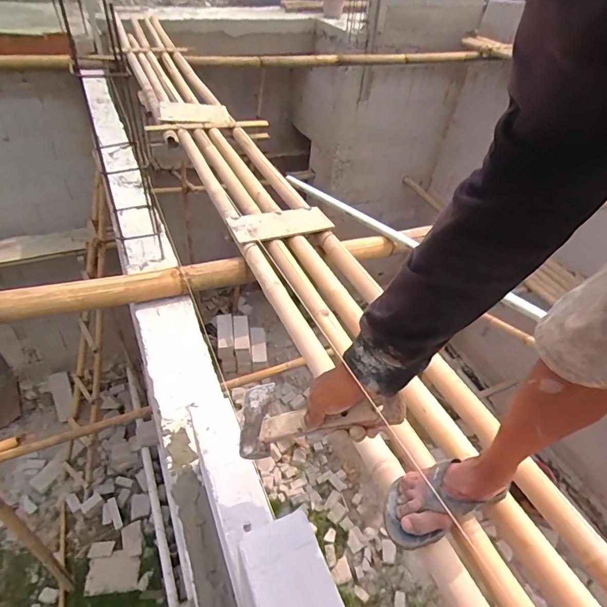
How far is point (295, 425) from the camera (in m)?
0.502
